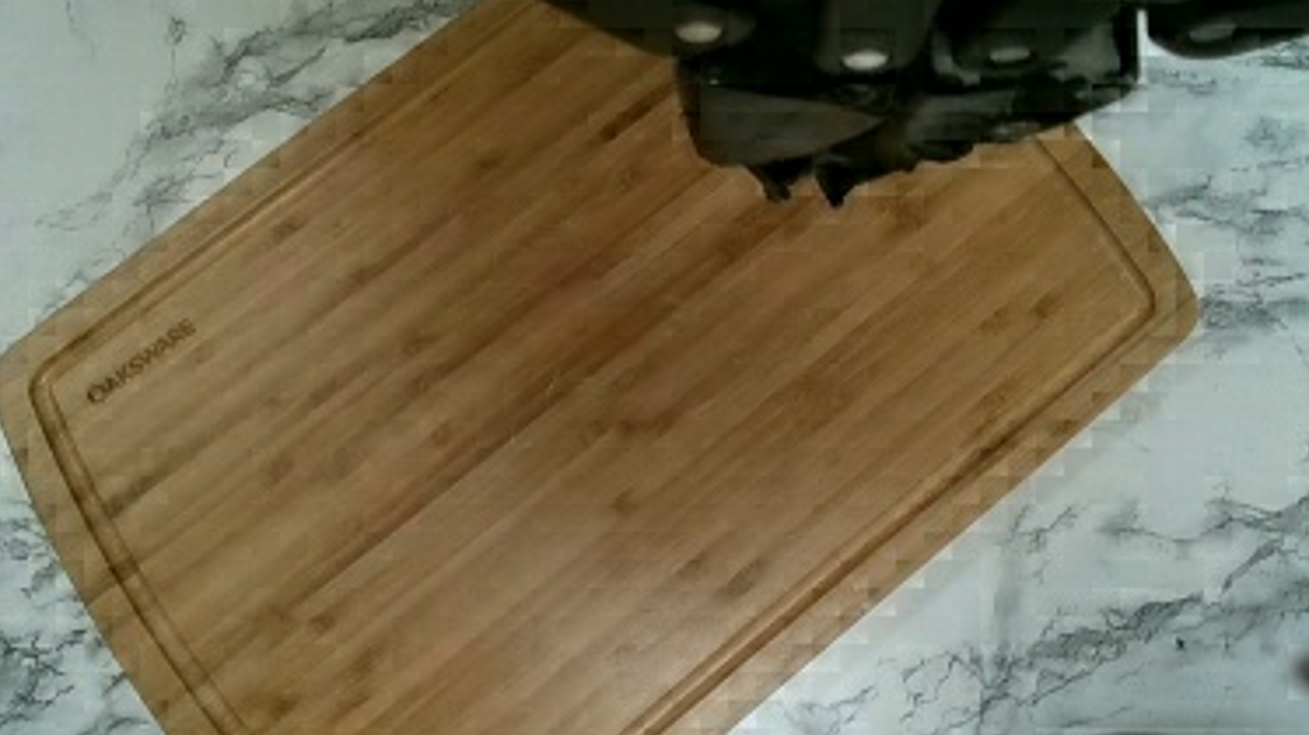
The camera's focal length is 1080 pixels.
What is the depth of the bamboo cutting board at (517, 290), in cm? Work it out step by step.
Actual span ~ 29.4 cm
Edges: (364, 86), (799, 666)
Apparent span = sqrt((799 - 364)**2 + (666 - 86)**2) = 725 px
Distance from the camera = focal length * actual span / apparent span = 1080 * 29.4 / 725 = 43.8 cm
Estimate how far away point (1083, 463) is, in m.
0.429
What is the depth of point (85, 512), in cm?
42.9
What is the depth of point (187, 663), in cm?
41.2
